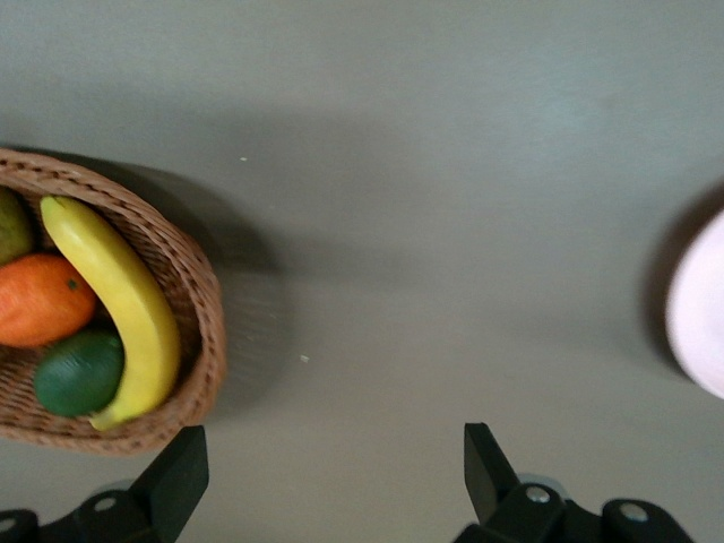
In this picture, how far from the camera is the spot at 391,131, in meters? Looks like 0.324 meters.
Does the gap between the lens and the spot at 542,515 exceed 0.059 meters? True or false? true
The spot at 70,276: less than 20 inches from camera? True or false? true
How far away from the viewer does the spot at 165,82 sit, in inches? About 12.8 inches from the camera.
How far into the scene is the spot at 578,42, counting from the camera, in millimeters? Close to 294 millimeters.
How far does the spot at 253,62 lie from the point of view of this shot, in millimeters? 317 millimeters from the camera.
